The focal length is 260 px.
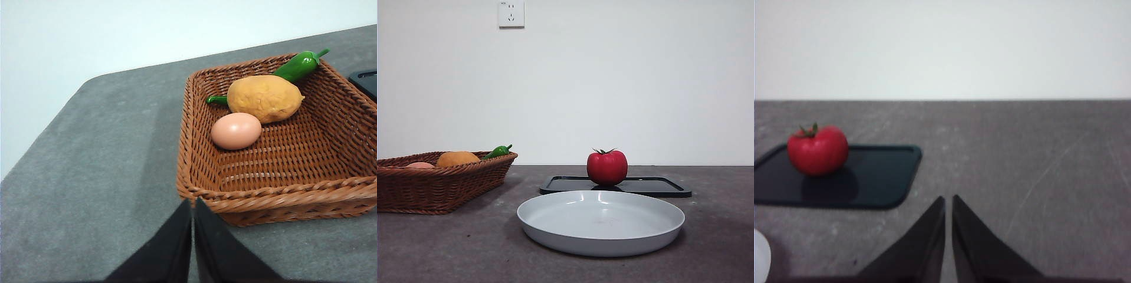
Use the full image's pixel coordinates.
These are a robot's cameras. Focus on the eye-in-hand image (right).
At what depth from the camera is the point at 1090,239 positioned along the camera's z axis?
0.924ft

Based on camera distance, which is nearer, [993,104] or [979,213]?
[979,213]

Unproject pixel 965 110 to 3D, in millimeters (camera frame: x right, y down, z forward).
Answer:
(44, -74, 648)

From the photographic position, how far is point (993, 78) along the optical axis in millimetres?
685

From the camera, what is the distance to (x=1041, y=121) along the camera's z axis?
0.569m

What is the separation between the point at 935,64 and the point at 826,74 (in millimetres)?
296

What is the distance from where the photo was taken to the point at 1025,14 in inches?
24.19

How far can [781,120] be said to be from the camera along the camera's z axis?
2.038 ft

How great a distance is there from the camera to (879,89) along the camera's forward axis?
0.722 m

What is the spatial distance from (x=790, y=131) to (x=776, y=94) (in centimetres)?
26.8

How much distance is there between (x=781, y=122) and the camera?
0.606 metres

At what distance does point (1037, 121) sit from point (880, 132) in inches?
13.07

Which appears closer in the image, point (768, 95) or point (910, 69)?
point (910, 69)

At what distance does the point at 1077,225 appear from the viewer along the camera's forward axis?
0.301 meters

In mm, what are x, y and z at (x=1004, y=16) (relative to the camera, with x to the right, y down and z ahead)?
(132, -288, 620)

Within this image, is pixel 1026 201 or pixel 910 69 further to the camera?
pixel 910 69

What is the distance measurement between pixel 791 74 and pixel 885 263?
79.8cm

